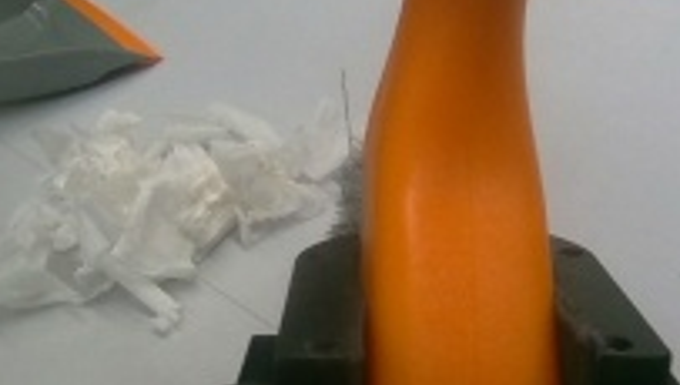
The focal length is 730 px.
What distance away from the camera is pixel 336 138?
345 millimetres

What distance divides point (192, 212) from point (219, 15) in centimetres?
23.2

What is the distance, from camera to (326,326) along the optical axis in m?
0.081

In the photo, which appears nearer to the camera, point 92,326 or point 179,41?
point 92,326

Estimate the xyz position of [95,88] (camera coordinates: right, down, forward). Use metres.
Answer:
(-0.143, -0.060, 0.440)

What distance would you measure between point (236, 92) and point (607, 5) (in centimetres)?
20.7

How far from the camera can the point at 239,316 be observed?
26.8 centimetres

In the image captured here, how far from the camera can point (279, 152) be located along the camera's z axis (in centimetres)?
33.3

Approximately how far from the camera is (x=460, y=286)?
3.17 inches

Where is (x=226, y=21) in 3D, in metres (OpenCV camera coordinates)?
(-0.072, -0.108, 0.480)

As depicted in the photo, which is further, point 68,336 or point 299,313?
point 68,336

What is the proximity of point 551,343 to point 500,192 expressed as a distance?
19 mm

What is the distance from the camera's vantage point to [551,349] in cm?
7.9

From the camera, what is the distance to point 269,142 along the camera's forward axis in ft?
1.154

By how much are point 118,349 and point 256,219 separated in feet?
0.248

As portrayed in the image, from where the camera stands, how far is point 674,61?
13.47 inches

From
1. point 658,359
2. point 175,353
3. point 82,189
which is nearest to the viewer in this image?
point 658,359

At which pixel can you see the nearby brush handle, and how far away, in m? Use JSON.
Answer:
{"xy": [463, 269], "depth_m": 0.081}
